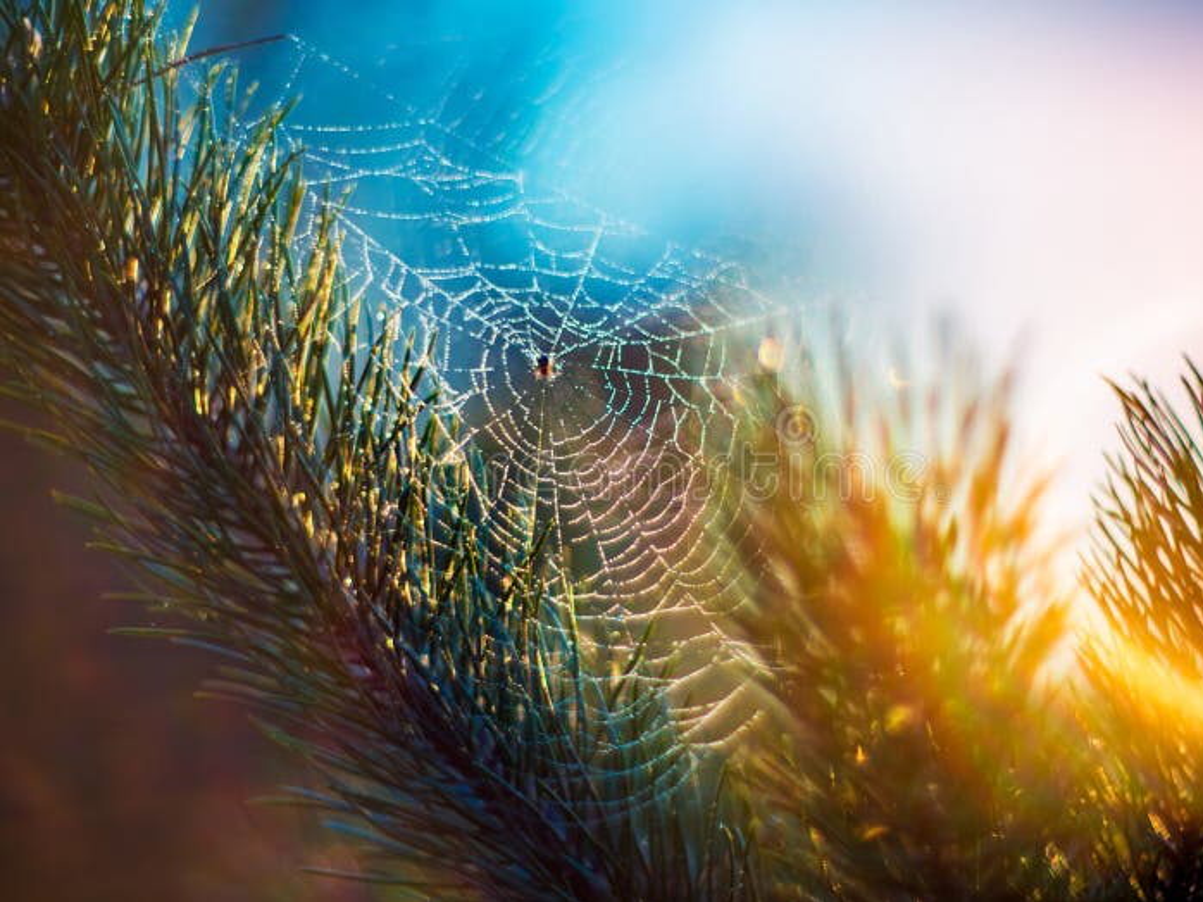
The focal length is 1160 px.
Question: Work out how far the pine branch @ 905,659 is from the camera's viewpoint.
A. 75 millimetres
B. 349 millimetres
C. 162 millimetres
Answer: B

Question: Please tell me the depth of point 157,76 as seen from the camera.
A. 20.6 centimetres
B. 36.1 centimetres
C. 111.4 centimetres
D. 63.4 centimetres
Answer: B

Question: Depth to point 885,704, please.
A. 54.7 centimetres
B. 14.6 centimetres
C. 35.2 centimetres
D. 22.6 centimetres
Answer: C

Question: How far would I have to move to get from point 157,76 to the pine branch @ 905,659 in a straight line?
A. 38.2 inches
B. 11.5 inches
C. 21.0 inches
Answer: B

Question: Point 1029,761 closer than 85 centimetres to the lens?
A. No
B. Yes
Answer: B

